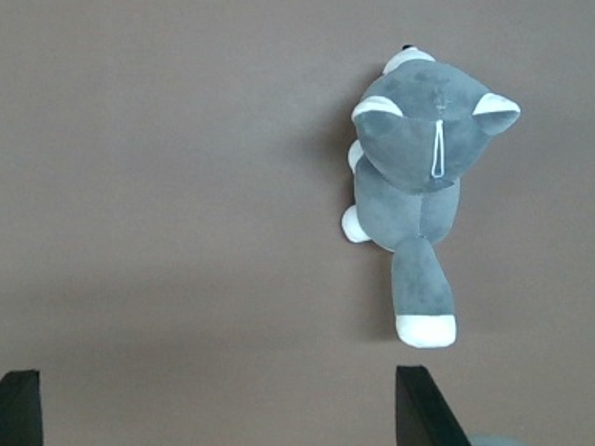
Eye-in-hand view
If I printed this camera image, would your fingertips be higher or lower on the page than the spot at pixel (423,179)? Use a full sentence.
In the camera image, the fingertips appear lower than the spot at pixel (423,179).

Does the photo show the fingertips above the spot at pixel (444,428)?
Yes.

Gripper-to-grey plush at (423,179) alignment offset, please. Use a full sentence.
Getting the TCP in line with the grey plush at (423,179) takes 15.5 centimetres right and 0.1 centimetres up.

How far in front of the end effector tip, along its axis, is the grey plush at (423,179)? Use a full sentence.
The approach-axis offset between the TCP and the grey plush at (423,179) is 35.1 centimetres.

